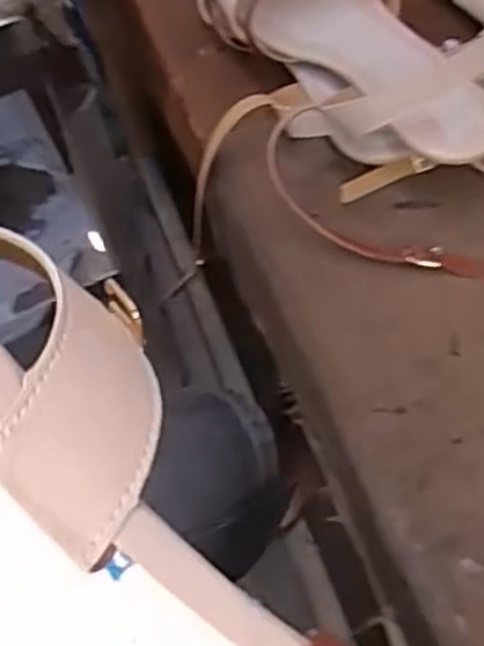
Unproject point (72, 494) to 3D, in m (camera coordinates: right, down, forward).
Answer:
(-0.030, 0.030, 0.150)

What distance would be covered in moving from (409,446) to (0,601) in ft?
0.837

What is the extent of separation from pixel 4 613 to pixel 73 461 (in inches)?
1.03

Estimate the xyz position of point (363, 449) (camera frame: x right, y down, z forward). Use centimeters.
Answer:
(5.5, 5.6, 37.4)

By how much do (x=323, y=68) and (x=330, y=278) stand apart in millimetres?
132

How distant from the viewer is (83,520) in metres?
0.151

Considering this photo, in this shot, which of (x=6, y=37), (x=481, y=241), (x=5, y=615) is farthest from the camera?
(x=6, y=37)

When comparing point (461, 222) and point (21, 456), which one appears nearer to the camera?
point (21, 456)

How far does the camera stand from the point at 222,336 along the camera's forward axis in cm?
108.1

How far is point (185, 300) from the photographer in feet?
3.483

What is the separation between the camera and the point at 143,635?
0.153 metres

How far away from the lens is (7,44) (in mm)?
497

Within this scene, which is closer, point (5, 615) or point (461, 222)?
point (5, 615)

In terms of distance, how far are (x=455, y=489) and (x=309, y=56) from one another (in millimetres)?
254

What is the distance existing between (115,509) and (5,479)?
0.067 feet

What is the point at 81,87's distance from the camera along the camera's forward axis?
55.5 cm

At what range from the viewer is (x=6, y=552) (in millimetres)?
145

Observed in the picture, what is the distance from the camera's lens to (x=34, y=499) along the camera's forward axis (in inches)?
5.81

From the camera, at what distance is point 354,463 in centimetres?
37.5

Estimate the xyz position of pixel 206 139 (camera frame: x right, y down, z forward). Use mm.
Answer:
(-20, -108, 471)

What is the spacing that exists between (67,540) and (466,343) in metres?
0.281

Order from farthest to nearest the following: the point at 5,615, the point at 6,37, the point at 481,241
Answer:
the point at 6,37, the point at 481,241, the point at 5,615

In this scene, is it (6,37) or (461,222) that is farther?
(6,37)
